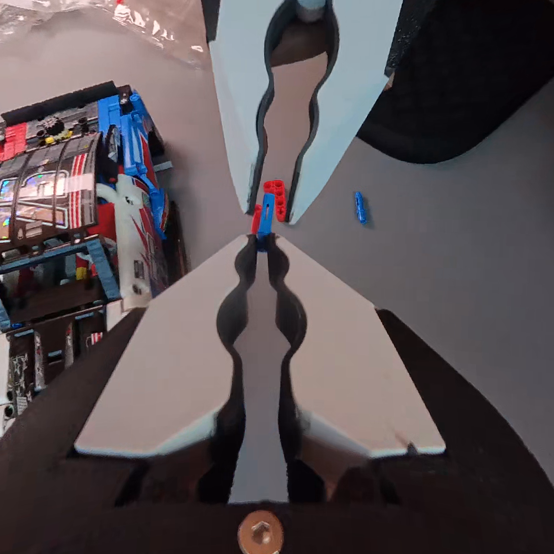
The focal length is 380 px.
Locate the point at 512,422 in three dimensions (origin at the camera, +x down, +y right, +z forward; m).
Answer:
(0.076, 0.121, 0.203)

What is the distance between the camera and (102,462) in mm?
62

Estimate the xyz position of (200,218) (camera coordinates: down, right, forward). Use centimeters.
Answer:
(-4.3, -5.7, 28.1)

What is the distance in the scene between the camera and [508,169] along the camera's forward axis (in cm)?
26.6

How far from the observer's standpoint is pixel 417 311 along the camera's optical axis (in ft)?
0.766

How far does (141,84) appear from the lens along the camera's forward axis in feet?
1.154

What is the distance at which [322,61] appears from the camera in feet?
1.094

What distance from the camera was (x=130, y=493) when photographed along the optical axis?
0.058m

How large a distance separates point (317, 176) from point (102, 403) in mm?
114

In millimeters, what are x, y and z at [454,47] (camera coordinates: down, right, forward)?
(-173, 133, 292)

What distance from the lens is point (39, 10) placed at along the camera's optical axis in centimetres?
39.1

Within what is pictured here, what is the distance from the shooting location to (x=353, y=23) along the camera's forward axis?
13.7 centimetres

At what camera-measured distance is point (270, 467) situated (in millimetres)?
207
